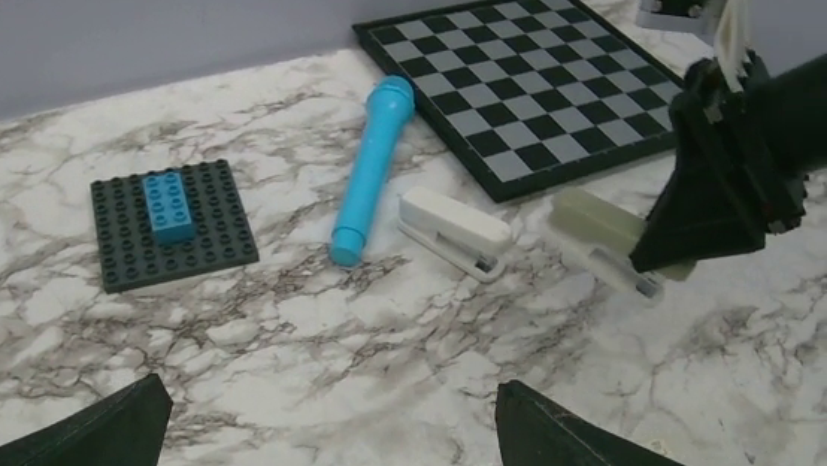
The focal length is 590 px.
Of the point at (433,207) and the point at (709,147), the point at (433,207) is lower.
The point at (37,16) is 9 centimeters above the table.
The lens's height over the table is 39 centimeters.
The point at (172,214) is 3 centimeters above the table.
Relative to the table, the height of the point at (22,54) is 6 centimeters.
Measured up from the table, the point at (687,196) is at 16 centimeters.
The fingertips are 26 centimeters off the table.
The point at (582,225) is 9 centimeters above the table.
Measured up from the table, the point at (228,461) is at 0 centimeters.
